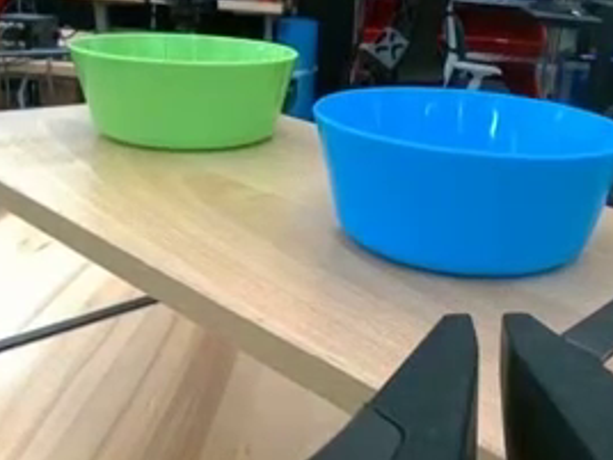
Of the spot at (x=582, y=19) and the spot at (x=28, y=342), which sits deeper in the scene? the spot at (x=582, y=19)
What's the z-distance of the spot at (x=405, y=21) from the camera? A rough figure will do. around 68 cm
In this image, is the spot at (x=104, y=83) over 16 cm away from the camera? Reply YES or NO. YES
